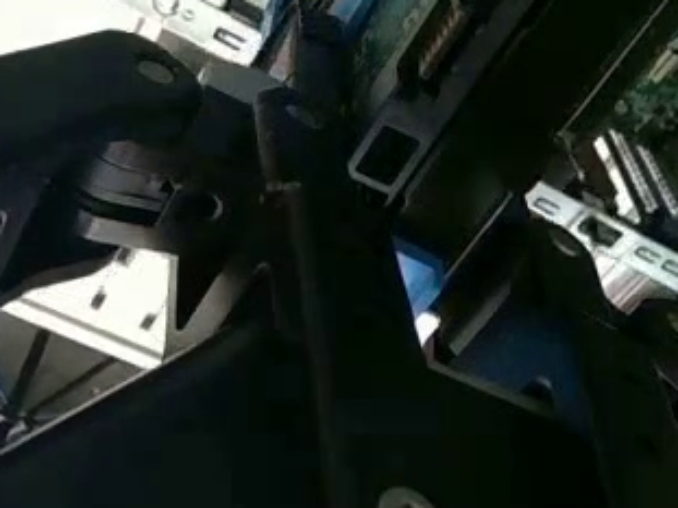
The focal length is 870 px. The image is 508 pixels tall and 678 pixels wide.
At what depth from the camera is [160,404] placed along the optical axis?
0.074 metres

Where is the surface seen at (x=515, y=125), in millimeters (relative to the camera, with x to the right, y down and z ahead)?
(24, -18, 118)

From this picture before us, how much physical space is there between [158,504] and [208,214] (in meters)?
0.050

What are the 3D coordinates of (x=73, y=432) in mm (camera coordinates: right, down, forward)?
(-21, 14, 68)

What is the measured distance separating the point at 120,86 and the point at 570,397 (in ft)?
0.202

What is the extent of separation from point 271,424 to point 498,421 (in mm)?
24

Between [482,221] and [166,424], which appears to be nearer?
[166,424]

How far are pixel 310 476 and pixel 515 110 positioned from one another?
0.062 m

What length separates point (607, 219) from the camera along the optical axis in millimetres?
368

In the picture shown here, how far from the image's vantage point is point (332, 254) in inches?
3.56

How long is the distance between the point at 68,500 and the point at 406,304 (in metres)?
0.040

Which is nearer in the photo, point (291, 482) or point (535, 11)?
point (291, 482)

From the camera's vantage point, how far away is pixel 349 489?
68 millimetres

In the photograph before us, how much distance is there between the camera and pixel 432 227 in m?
0.128

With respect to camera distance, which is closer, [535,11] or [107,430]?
[107,430]

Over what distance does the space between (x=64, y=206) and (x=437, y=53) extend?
0.051 metres

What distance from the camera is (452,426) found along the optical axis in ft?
0.280

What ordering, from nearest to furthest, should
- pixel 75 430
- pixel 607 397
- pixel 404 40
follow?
pixel 75 430 < pixel 607 397 < pixel 404 40

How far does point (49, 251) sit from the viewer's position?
0.102m

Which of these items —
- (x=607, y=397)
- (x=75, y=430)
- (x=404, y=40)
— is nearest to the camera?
(x=75, y=430)

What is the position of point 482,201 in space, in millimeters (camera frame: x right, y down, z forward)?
(21, -8, 125)

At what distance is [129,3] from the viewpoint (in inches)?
12.24

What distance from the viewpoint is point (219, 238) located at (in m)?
0.112
